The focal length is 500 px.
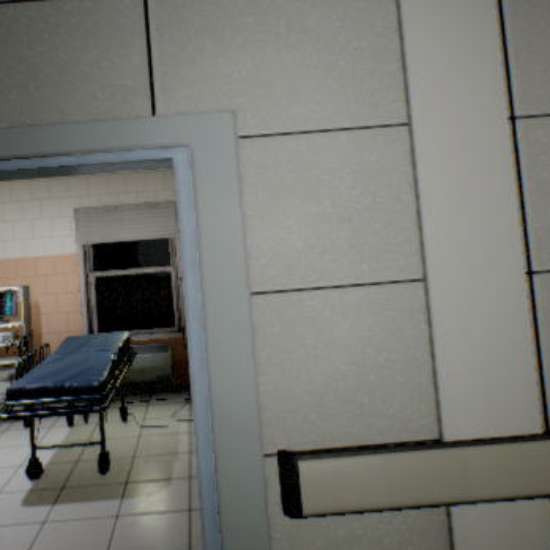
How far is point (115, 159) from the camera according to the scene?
1.48 metres

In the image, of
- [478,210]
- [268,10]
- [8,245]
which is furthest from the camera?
[8,245]

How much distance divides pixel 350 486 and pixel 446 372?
442 millimetres

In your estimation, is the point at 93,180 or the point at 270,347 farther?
the point at 93,180

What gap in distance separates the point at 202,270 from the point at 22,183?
557cm

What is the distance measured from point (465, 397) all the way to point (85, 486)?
3321 mm

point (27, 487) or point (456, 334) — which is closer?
point (456, 334)

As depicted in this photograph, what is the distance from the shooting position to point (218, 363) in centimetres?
154

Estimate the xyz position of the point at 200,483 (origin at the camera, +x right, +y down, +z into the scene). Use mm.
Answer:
(-235, 621, 1574)

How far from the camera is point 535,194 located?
171 cm

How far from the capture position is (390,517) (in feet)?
5.51

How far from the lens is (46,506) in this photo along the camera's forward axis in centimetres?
363

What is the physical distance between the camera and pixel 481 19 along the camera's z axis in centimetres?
162

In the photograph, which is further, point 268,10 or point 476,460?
point 476,460

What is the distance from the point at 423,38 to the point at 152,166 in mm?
942

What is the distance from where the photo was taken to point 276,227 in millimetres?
1580

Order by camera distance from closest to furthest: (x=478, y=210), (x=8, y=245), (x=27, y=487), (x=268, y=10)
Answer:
(x=268, y=10)
(x=478, y=210)
(x=27, y=487)
(x=8, y=245)

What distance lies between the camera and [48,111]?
4.72 ft

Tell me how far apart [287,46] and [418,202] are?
2.08 ft

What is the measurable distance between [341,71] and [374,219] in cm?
48

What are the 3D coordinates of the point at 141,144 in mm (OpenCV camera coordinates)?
(-412, -403, 1470)

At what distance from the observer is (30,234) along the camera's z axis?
6089 mm

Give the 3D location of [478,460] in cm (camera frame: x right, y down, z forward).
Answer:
(58, 53, 166)
